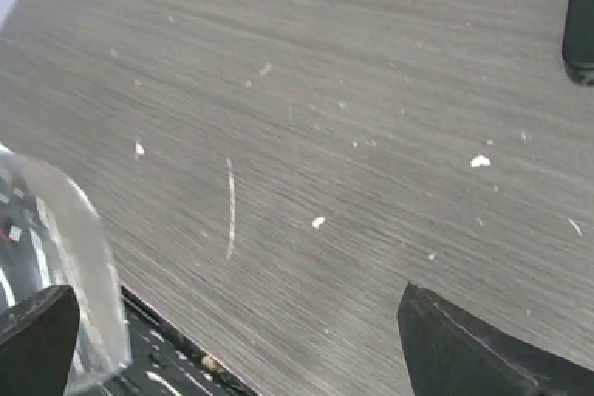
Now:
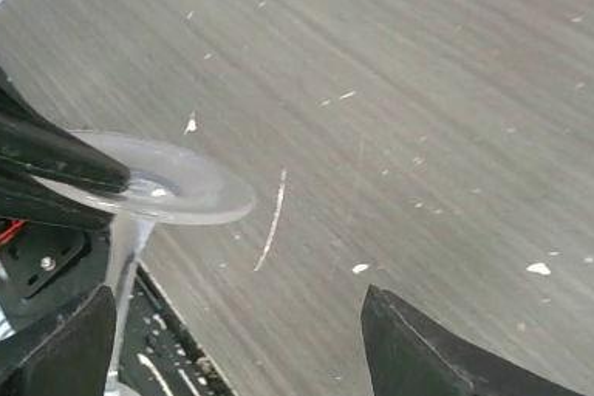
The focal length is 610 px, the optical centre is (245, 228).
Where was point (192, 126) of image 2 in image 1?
[140, 149]
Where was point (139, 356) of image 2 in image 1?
[148, 373]
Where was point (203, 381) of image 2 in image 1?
[209, 376]
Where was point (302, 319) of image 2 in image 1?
[280, 287]
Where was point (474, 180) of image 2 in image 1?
[397, 102]
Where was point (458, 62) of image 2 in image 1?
[354, 2]
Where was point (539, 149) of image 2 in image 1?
[448, 51]
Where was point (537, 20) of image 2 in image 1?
out of view
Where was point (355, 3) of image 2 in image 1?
out of view
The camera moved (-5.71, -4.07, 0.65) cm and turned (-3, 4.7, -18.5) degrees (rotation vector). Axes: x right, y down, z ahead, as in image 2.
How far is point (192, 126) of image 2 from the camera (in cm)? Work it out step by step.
In image 1: (140, 149)
Lens distortion: small
With the camera's turn undone = (140, 149) rotated by (3, -4.7, 18.5) degrees = (124, 77)
Parallax in x = 124 - 192 = -68 px
Pixels from centre = 124 - 245 = -121 px
Depth = (focal length * move right - pixels from centre * move ahead) / parallax = (610 * (-5.71) - (-121) * 0.65) / (-68) = (-3483.1 - (-78.65)) / (-68) = -3404.45 / (-68) = 50.1 cm
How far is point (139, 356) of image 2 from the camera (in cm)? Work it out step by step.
In image 1: (148, 373)
Lens distortion: small
With the camera's turn undone = (148, 373) rotated by (3, -4.7, 18.5) degrees = (61, 296)
Parallax in x = 61 - 139 = -78 px
Pixels from centre = 61 - 245 = -184 px
Depth = (focal length * move right - pixels from centre * move ahead) / parallax = (610 * (-5.71) - (-184) * 0.65) / (-78) = (-3483.1 - (-119.6)) / (-78) = -3363.5 / (-78) = 43.1 cm
